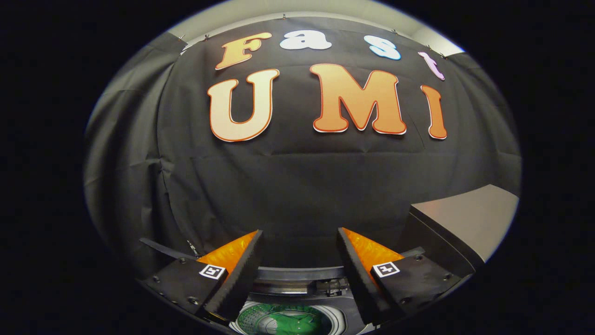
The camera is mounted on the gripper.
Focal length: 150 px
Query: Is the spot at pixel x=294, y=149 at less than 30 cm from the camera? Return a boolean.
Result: False
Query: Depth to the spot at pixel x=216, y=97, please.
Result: About 50.0 cm.
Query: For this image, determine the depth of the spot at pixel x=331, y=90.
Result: About 46.1 cm.
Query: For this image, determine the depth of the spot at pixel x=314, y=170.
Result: About 51.8 cm.
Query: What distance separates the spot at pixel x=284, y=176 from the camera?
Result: About 52.8 cm.
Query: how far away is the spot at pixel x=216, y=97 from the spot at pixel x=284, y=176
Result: About 49.1 cm.
